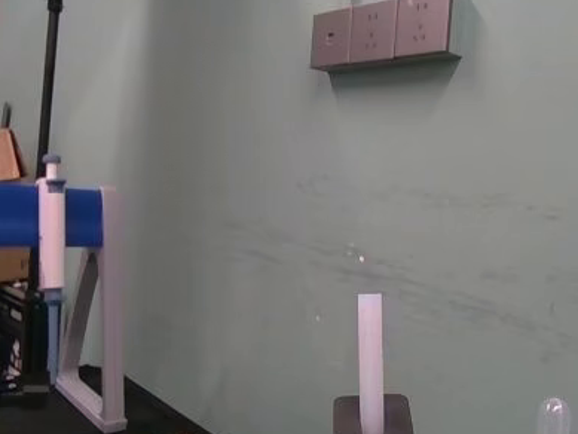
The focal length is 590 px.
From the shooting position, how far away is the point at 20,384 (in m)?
0.491

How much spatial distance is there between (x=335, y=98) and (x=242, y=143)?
259mm

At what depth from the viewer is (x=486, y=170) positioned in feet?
2.385

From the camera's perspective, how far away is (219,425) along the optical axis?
1181 mm

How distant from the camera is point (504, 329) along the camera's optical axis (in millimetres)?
704

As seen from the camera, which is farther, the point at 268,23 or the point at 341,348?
the point at 268,23

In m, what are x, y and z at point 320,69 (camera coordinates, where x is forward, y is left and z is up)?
(0.930, -0.051, 0.237)

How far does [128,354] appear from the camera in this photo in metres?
1.503

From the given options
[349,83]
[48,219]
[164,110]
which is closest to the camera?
[48,219]

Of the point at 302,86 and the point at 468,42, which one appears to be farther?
the point at 302,86

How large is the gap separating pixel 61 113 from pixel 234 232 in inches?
41.02

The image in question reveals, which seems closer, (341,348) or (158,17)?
(341,348)

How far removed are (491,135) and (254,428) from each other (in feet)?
2.266

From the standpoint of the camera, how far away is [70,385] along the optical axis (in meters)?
0.782

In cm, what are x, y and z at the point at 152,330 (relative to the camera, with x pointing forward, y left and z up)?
(140.7, 31.7, -26.6)

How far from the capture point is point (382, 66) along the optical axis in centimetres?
86.5

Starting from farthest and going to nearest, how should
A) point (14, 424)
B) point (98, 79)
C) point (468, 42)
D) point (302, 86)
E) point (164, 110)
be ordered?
point (98, 79) > point (164, 110) > point (302, 86) > point (468, 42) > point (14, 424)

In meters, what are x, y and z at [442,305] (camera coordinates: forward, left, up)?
(0.776, -0.207, -0.119)

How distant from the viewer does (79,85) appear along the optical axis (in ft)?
5.903

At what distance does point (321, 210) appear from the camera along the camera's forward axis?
37.99 inches

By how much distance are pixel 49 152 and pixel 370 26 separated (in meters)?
1.457

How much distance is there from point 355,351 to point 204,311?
43.3 centimetres

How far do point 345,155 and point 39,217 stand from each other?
1.495 feet
